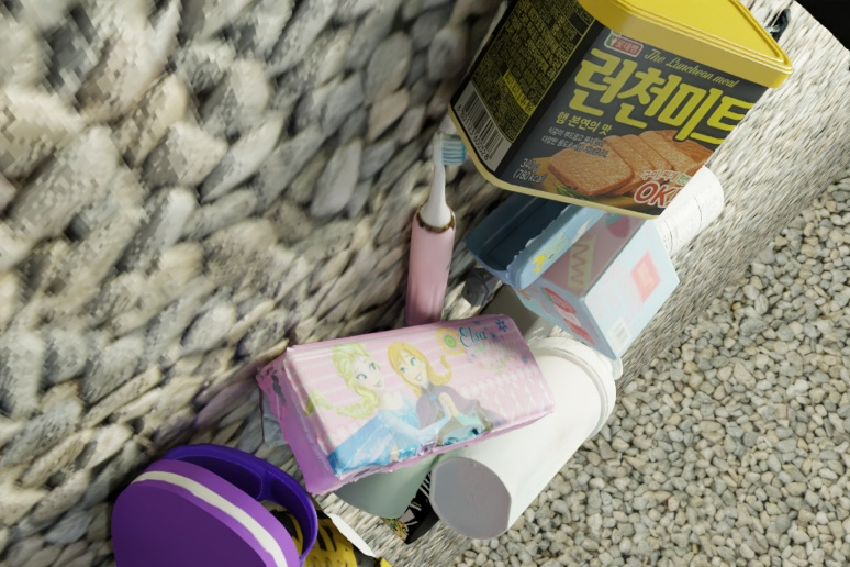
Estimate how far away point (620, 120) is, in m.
0.61
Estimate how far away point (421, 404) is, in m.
0.61
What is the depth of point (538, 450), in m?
0.77
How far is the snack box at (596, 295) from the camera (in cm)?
71.1
